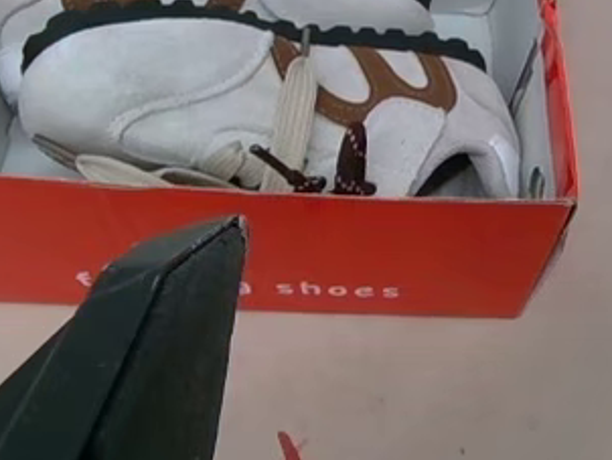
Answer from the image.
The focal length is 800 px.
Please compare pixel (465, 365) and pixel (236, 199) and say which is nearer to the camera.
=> pixel (236, 199)
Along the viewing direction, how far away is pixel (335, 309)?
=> 276mm
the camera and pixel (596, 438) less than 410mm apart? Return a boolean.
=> true
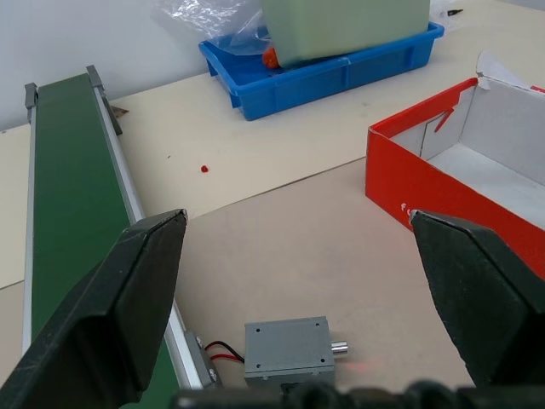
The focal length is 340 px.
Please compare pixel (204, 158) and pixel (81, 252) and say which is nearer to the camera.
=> pixel (81, 252)
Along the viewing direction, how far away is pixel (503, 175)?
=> 354mm
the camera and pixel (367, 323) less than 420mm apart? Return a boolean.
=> true
